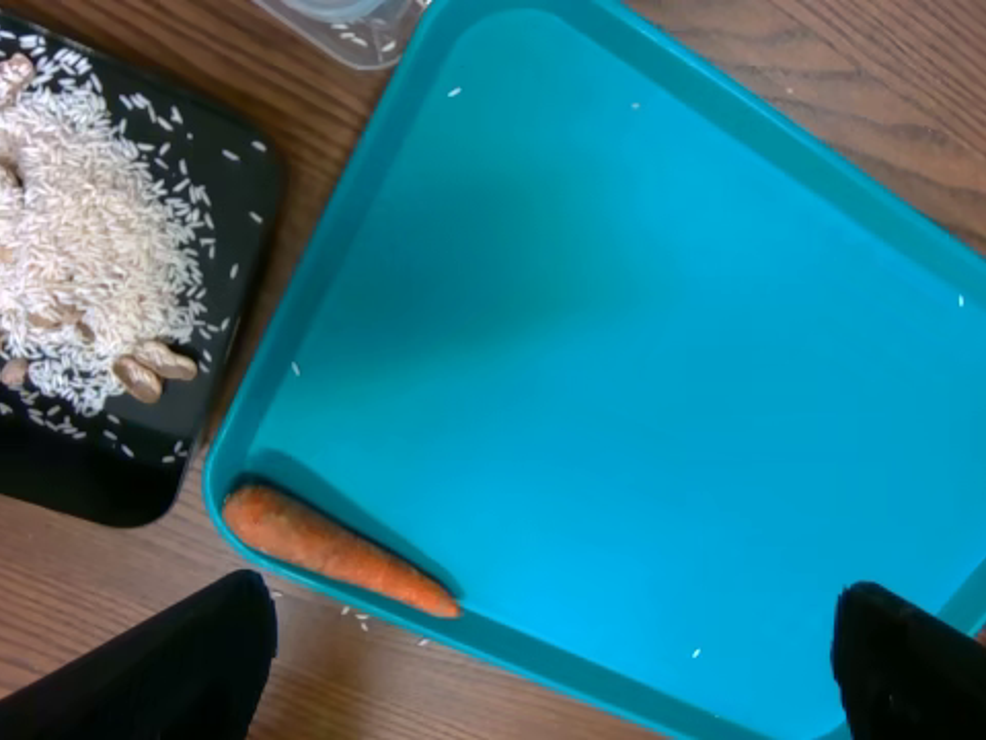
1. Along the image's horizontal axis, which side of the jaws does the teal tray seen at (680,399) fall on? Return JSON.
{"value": "right"}
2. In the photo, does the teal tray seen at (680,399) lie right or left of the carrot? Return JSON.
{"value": "right"}
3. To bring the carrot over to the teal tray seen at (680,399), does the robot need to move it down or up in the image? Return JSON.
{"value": "up"}
